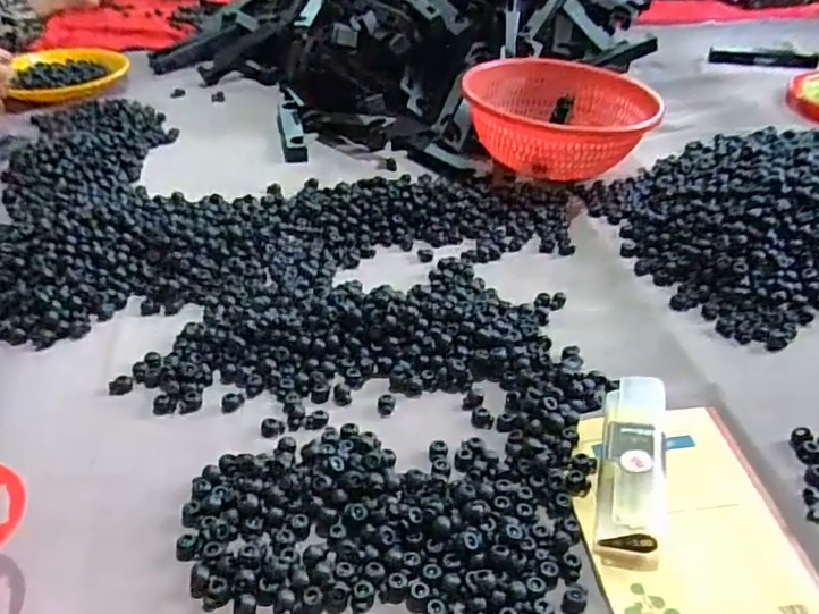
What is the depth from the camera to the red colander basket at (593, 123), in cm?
90.2
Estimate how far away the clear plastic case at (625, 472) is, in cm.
48.9
